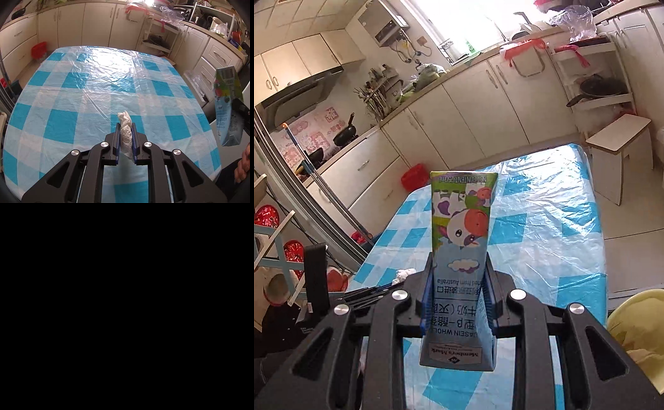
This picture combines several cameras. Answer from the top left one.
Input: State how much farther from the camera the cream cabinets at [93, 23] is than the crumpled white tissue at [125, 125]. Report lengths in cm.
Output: 71.8 cm
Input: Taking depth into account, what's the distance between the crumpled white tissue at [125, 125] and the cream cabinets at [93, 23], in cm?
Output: 125.6 cm
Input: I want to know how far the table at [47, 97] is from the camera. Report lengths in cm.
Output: 14.9 cm
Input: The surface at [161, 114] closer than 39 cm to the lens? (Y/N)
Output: Y
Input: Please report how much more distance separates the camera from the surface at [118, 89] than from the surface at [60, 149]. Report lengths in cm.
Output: 10.1 cm
